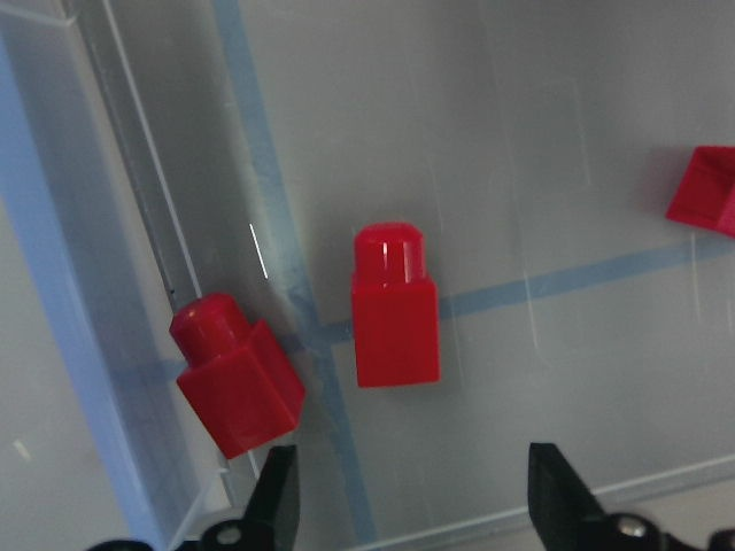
Compare the depth of the point at (447, 155) and the point at (677, 505). Which is farther? the point at (677, 505)
Give the depth of the point at (401, 274) relative to the camera. Roughly is fine. about 192 mm
does the point at (35, 40) exceed 98 mm in distance from the camera
(yes/no) yes
Depth to the point at (9, 347), please. Roughly is fine. about 227 mm
Based on this photo, what's the distance between the point at (365, 340) and the point at (294, 191)? Roughly is fine. about 70 mm
